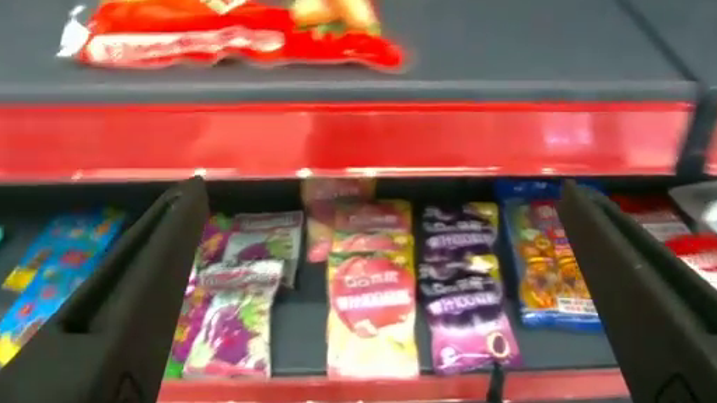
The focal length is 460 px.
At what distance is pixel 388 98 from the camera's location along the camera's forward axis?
0.24 meters

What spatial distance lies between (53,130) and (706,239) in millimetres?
768

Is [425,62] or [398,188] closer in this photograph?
[425,62]

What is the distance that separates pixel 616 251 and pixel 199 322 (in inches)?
21.76

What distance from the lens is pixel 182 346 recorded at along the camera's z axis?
1.821 feet

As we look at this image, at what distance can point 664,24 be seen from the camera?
0.30m

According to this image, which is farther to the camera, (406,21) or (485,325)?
(485,325)

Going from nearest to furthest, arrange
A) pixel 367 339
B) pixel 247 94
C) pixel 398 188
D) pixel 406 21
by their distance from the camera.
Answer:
pixel 247 94 → pixel 406 21 → pixel 367 339 → pixel 398 188

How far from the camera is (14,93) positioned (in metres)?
0.23

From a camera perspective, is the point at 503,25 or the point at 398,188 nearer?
the point at 503,25

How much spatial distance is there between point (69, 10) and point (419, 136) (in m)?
0.24

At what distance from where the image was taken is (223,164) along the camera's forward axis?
244 millimetres

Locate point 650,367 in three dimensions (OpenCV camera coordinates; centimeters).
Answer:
(5.6, 3.2, 8.8)

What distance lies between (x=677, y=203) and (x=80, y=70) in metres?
0.79

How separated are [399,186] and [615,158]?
0.47 meters

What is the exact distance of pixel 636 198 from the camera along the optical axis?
0.73 meters

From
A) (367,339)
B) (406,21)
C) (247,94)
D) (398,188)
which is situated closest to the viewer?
(247,94)

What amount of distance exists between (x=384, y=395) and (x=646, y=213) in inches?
18.68

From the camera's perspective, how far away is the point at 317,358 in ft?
1.84

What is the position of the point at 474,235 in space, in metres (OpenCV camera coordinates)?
(0.165, 0.050, 0.664)

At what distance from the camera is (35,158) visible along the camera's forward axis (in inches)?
9.61

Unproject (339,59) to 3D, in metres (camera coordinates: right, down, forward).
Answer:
(-0.010, -0.075, 0.246)

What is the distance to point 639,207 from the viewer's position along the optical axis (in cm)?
70.5
